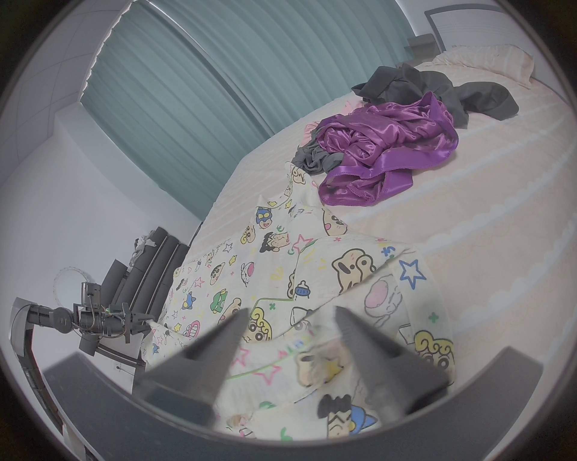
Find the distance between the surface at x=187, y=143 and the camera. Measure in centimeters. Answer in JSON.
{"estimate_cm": 138.1}
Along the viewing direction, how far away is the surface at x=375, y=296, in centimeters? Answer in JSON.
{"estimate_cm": 12.4}
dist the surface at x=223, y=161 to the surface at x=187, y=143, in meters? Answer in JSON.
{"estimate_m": 0.463}
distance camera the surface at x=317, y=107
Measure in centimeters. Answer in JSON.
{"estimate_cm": 113.3}
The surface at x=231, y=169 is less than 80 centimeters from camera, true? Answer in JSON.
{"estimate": false}
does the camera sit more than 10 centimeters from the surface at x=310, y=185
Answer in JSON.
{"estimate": true}
